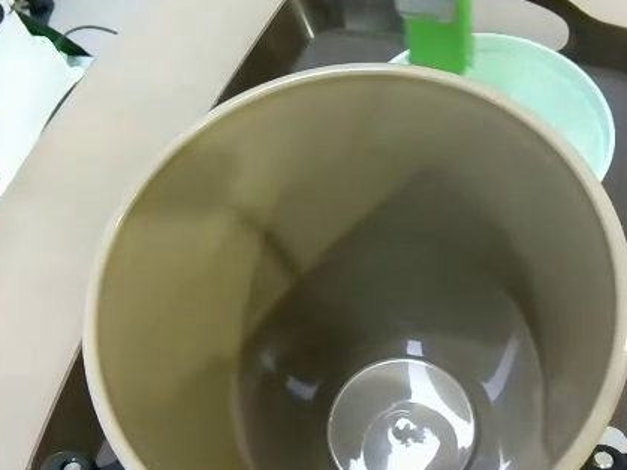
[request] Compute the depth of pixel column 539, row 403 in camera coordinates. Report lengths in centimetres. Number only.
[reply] 12.0
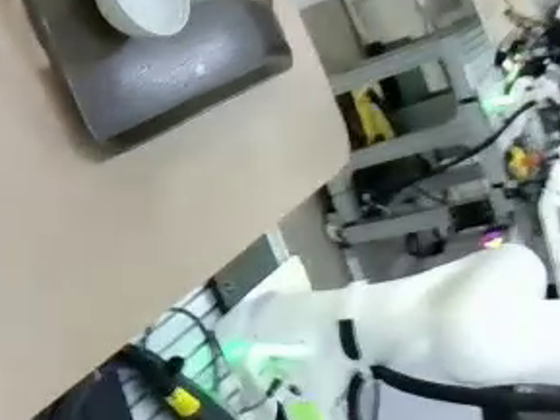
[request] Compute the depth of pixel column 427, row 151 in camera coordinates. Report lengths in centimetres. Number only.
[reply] 249.7
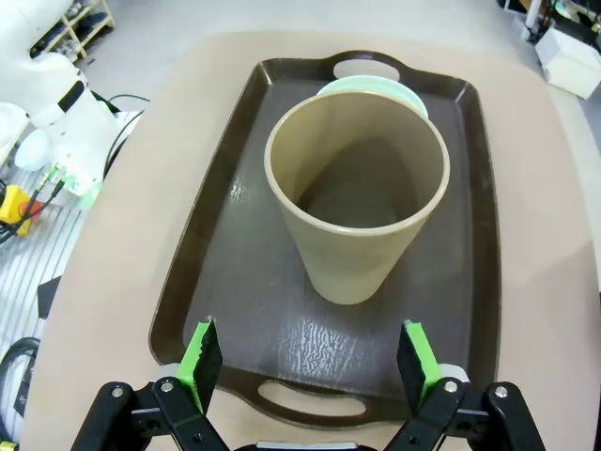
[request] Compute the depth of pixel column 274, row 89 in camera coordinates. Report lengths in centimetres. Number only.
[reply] 41.7
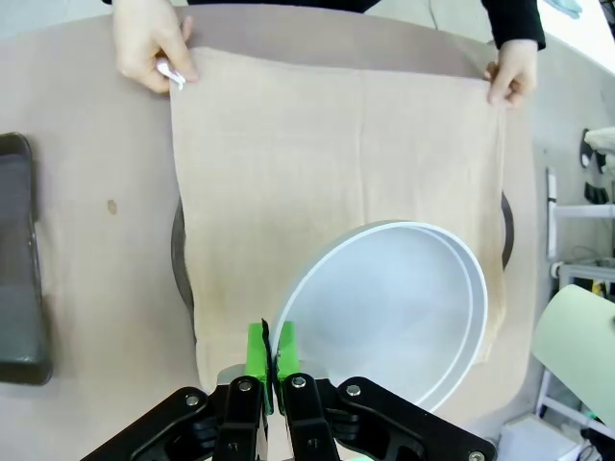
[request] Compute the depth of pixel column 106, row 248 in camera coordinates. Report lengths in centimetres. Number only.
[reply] 33.5
